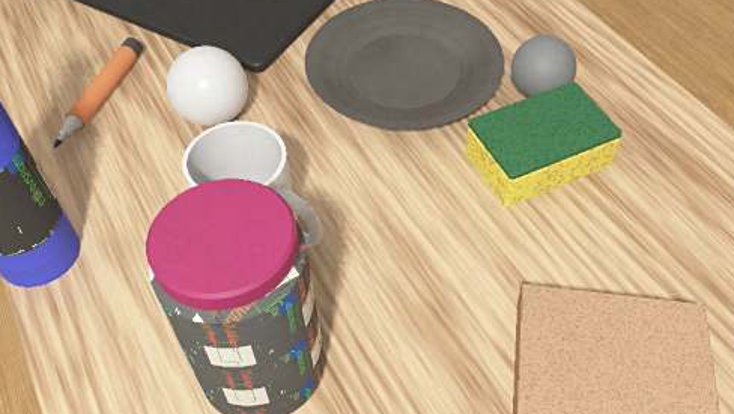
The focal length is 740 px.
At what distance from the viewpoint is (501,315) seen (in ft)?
1.707

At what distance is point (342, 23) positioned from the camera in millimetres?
706

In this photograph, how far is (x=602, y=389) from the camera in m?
0.452

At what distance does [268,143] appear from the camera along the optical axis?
0.547 meters

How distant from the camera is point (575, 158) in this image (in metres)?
0.570

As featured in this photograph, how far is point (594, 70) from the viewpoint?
67.8 centimetres

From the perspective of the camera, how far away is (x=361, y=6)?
0.717 meters

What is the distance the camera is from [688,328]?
1.562ft
